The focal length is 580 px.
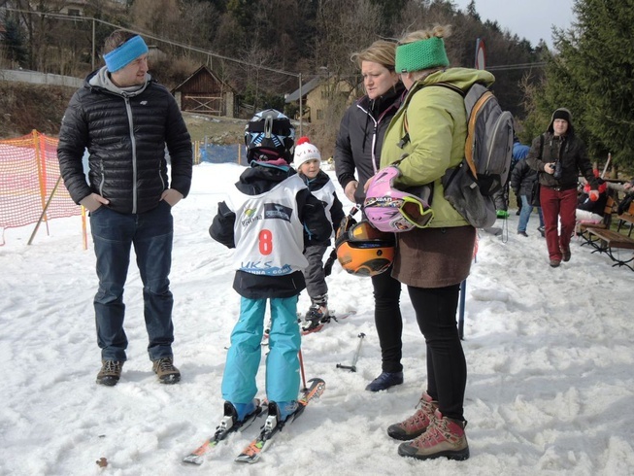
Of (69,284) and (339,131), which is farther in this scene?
(69,284)

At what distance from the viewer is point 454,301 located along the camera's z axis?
301 cm

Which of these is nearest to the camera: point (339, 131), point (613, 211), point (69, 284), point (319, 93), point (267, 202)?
point (267, 202)

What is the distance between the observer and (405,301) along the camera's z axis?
6.03 meters

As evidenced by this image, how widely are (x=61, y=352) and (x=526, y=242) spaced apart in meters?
8.34

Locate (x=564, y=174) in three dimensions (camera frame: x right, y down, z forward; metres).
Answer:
(3.32, -0.85, 7.96)

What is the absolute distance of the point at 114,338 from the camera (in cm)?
406

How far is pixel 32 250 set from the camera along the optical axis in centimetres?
872

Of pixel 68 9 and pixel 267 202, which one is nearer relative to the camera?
pixel 267 202

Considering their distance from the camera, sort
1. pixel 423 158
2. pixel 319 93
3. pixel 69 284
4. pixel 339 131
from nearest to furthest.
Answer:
pixel 423 158, pixel 339 131, pixel 69 284, pixel 319 93

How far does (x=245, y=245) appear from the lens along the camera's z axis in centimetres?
338

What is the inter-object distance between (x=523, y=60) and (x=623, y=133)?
57281mm

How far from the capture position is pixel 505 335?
200 inches

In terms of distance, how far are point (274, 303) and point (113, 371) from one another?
1.41 m

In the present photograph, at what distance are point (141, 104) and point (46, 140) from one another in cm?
868

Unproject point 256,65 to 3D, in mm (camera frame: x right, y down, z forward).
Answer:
(-6343, -18135, 61340)

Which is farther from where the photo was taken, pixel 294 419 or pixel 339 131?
pixel 339 131

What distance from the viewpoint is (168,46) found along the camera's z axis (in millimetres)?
65413

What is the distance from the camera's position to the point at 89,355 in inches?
182

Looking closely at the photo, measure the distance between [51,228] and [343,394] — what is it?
8749mm

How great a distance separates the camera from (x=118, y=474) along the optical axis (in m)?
2.82

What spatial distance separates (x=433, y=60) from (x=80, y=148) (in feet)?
8.00

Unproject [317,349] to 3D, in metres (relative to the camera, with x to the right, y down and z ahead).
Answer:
(0.00, 0.90, 4.74)
